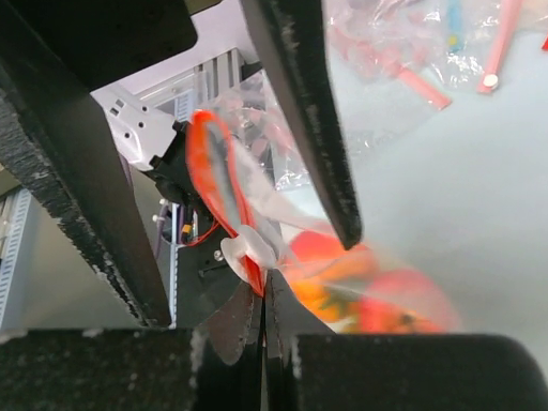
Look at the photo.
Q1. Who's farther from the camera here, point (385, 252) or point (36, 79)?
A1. Point (385, 252).

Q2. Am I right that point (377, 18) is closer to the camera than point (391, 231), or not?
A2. No.

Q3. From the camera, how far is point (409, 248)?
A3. Approximately 17.5 in.

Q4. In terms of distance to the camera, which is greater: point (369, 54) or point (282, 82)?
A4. Point (369, 54).

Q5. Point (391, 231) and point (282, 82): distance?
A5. Approximately 15.1 in.

